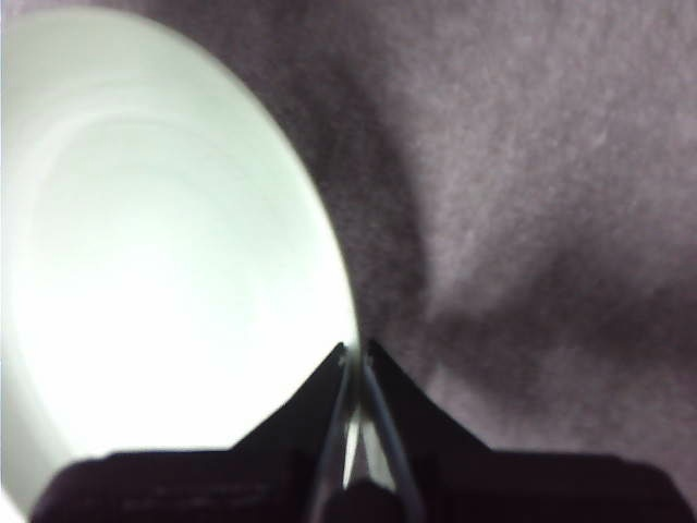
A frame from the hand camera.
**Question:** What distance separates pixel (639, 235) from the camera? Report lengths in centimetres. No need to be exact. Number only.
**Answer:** 11

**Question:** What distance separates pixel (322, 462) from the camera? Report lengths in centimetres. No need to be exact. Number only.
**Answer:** 8

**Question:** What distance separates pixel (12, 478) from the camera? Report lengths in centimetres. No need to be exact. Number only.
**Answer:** 18

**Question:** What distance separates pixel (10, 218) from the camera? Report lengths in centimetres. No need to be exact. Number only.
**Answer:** 19

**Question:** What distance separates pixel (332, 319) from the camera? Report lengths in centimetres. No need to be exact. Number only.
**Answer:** 14

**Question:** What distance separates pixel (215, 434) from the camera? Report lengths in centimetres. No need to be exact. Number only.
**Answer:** 17

